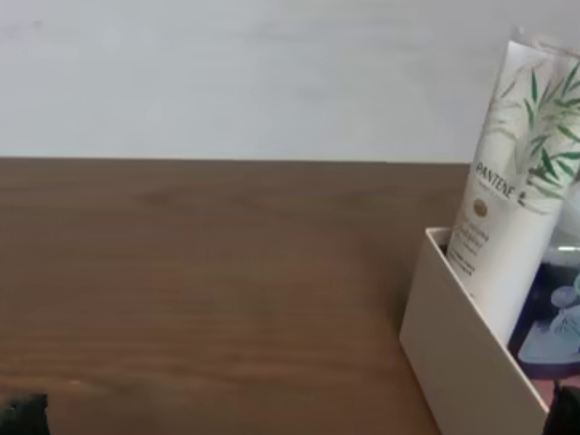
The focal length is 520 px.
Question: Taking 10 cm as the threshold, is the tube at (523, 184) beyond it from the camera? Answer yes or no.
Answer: yes

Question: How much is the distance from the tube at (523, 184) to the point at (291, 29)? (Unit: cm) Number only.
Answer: 37.6

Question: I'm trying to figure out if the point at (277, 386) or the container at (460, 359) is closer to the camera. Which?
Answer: container at (460, 359)

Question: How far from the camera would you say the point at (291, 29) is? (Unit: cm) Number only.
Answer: 55.6

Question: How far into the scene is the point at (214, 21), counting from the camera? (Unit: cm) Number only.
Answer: 54.2

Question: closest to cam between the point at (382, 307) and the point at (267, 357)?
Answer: point at (267, 357)

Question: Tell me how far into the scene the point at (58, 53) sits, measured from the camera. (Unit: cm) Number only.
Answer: 53.6

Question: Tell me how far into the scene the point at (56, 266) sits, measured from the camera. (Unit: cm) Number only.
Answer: 41.2

